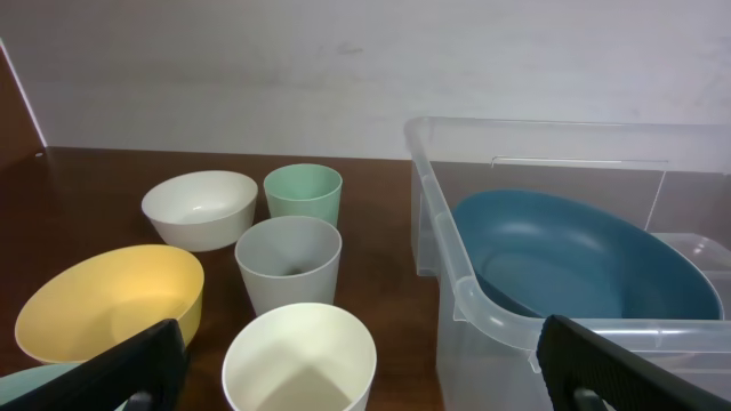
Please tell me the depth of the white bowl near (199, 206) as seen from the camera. The camera is 45.2 cm from the white bowl near (199, 206).
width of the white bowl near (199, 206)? 11.3 cm, roughly.
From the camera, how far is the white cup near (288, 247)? Approximately 31.2 cm.
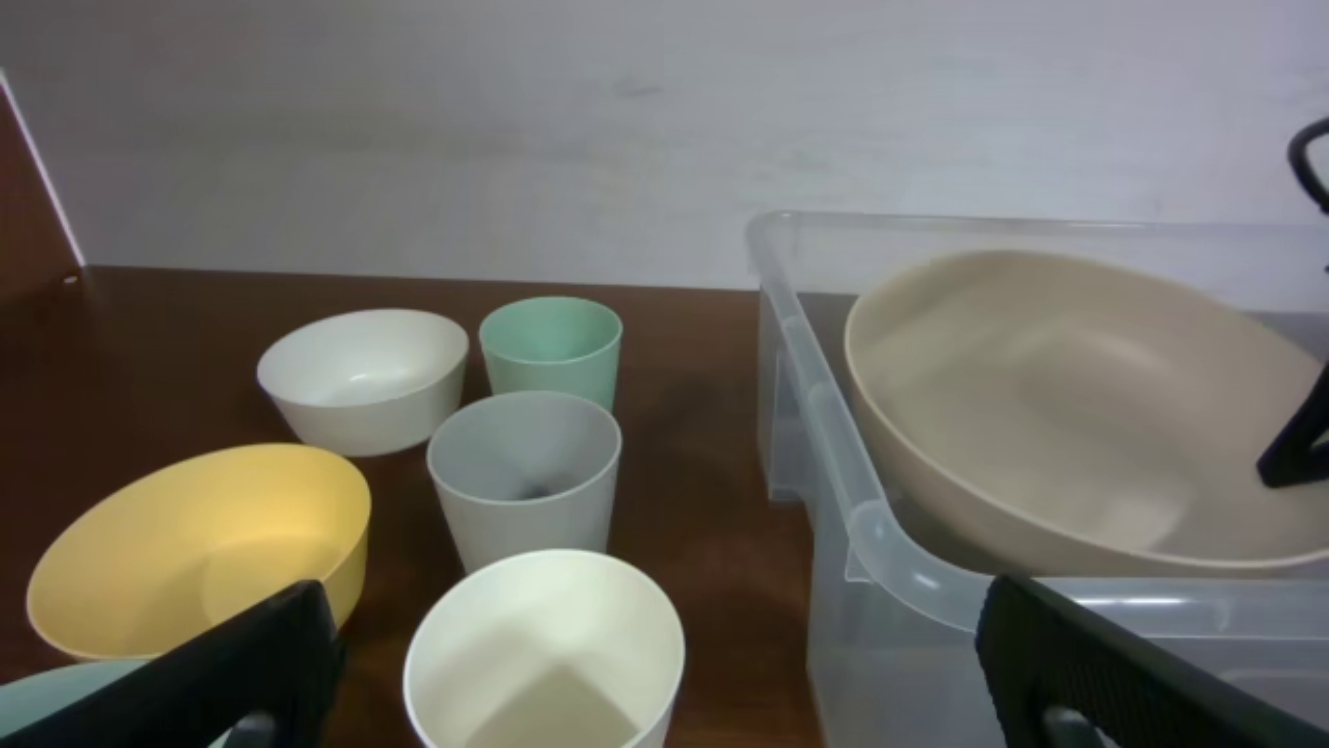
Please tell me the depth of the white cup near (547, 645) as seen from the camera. The camera is 23.2 cm from the white cup near (547, 645).
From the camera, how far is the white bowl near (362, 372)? Approximately 45.1 cm.
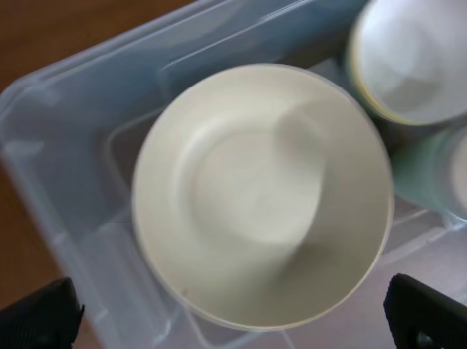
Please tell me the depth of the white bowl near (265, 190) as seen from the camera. The camera is 29.6 cm from the white bowl near (265, 190).
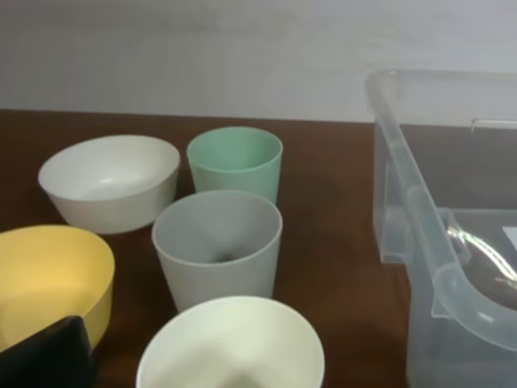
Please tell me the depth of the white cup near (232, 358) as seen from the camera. The camera is 23.1 cm from the white cup near (232, 358).
